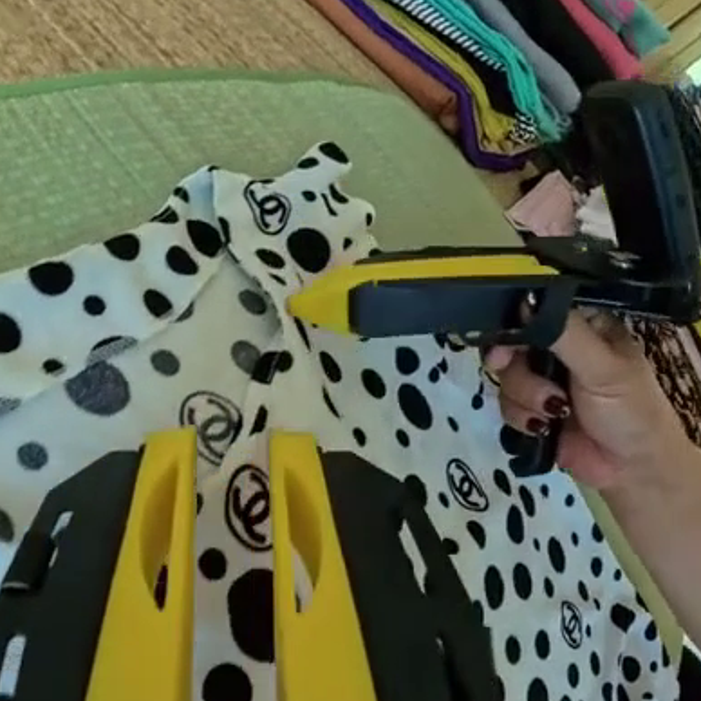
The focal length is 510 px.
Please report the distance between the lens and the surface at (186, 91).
~0.380 m

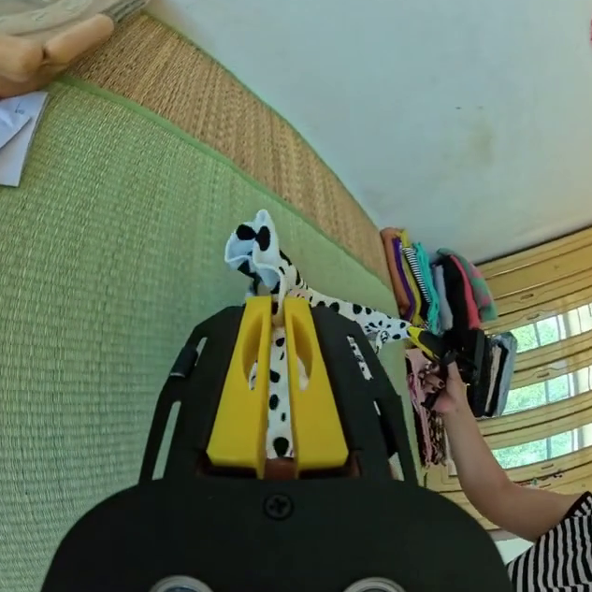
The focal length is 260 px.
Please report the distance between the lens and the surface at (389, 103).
~0.563 m

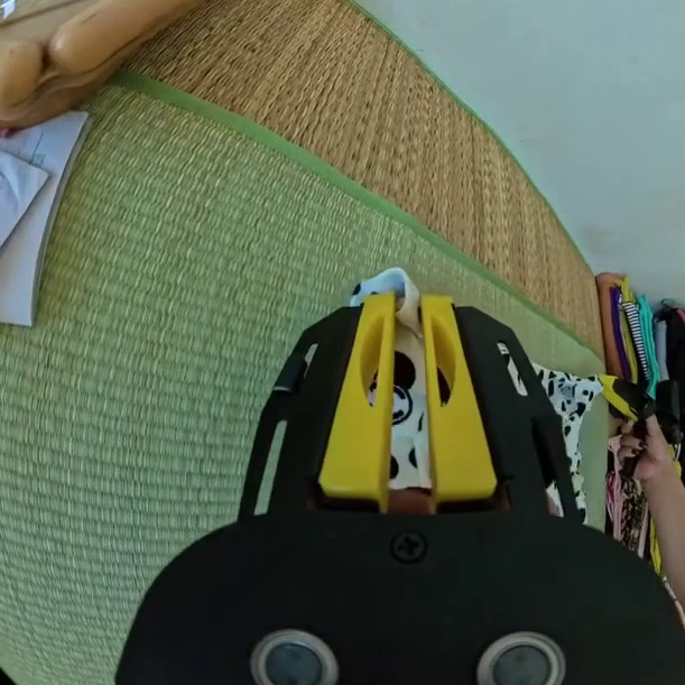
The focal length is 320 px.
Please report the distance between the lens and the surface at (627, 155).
~0.368 m

